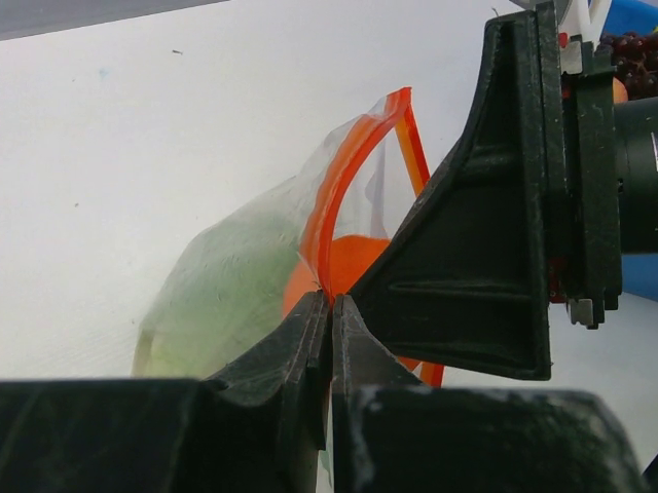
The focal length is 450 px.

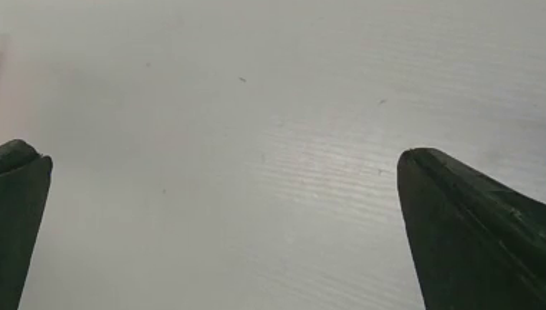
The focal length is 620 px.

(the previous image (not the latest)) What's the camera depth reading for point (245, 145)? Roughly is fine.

About 476 mm

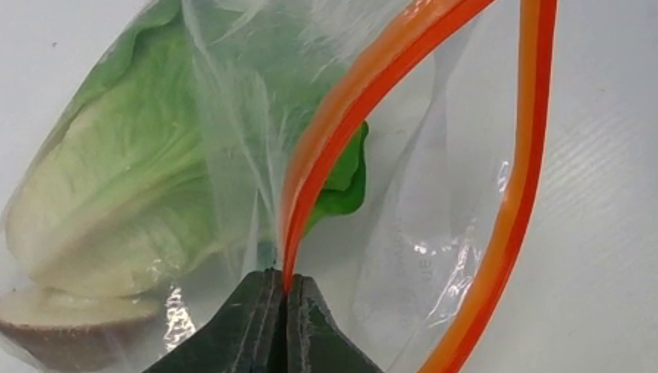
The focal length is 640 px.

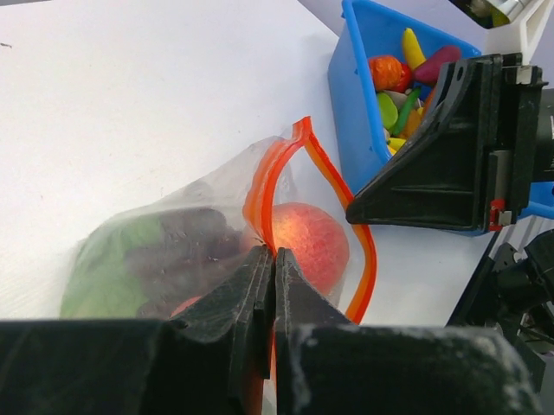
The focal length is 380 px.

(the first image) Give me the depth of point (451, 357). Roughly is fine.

About 145 mm

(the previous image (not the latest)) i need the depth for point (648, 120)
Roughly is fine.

About 379 mm

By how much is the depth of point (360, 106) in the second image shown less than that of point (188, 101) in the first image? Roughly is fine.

69 mm

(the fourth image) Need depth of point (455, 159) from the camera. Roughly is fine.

About 224 mm

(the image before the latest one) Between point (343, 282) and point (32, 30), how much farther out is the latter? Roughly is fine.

About 62 mm

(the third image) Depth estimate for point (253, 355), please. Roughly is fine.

About 94 mm

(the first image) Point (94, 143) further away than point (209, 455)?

Yes

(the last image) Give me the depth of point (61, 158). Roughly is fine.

About 415 mm

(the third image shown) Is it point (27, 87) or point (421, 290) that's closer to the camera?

Point (421, 290)

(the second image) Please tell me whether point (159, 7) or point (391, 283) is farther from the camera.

Point (159, 7)

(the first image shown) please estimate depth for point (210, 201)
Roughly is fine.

About 434 mm

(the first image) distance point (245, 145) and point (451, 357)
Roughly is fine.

About 383 mm

